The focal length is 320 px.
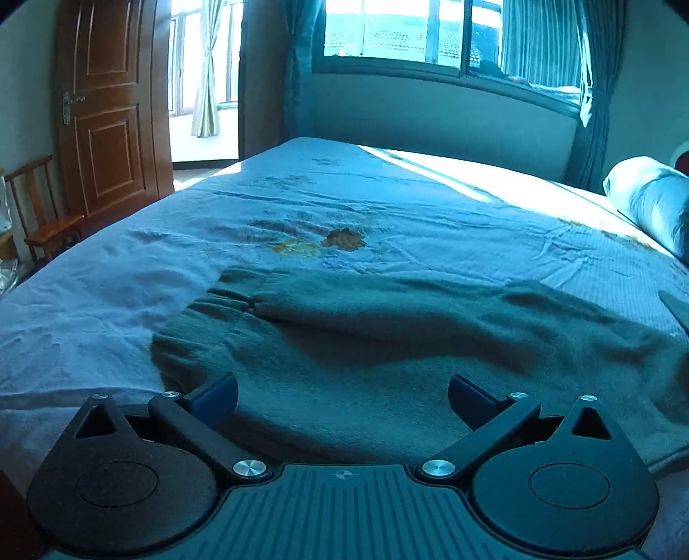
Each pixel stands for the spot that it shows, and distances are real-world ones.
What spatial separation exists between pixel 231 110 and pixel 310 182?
3027 mm

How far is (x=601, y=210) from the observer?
79.7 centimetres

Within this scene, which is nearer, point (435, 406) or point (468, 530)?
point (468, 530)

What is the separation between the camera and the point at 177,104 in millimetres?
2901

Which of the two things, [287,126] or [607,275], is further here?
[287,126]

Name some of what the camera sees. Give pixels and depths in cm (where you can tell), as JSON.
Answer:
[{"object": "pants", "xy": [366, 336], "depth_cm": 22.5}, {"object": "bed", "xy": [128, 275], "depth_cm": 30.8}, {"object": "wooden door", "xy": [107, 107], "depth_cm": 126.1}, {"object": "gathered waistband", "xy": [228, 297], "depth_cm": 23.2}, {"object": "window", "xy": [413, 32]}, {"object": "printed flower", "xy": [342, 238], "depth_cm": 43.1}]

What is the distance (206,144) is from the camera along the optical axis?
2.985 metres

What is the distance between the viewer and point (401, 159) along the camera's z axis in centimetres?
100.1

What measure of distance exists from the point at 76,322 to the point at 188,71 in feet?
12.815

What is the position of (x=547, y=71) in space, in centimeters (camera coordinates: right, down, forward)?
(137.1, -154.2, 143.5)

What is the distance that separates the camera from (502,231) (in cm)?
48.2

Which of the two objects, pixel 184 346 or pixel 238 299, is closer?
pixel 184 346

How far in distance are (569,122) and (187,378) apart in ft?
6.754

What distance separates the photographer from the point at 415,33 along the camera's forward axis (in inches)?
52.97

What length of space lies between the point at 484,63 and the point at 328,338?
2.247 meters

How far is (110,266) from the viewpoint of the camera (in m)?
0.318

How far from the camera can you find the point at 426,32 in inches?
52.47

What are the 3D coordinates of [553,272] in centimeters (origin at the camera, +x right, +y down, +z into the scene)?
(29.1, -3.8, 38.2)
